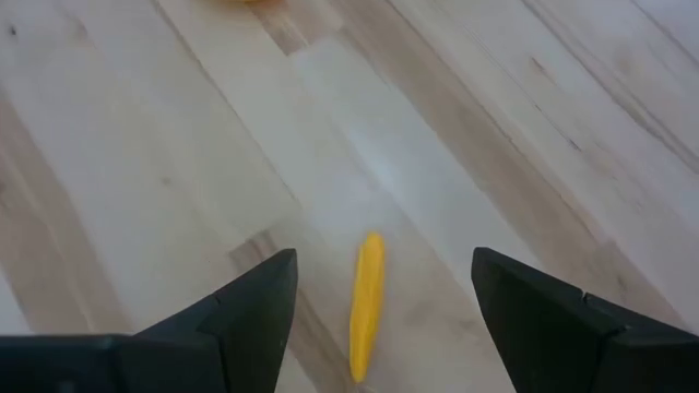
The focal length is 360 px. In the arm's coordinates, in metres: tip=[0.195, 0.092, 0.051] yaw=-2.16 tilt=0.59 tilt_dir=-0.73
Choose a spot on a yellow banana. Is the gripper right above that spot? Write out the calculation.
Yellow banana: at (367, 301)
Going straight down, the gripper lands at: (358, 266)
Offset right in the image ≈ 0.004 m
Offset up in the image ≈ -0.017 m
Image right, in the arm's axes = (cos(yaw), sin(yaw)) = (cos(-2.16), sin(-2.16)) = (-0.556, -0.831)
Image up, in the arm's axes = (-sin(yaw), cos(yaw)) = (0.831, -0.556)
Move = offset right * image right + offset up * image up = 0.004 * (-0.556, -0.831) + (-0.017) * (0.831, -0.556) = (-0.016, 0.006) m
Goal = tip + move = (0.195, 0.092) + (-0.016, 0.006) = (0.179, 0.098) m
Length of the move = sqrt((-0.016)^2 + 0.006^2) = 0.017 m
Lined up (within 0.02 m)? 0.017 < 0.02, so yes
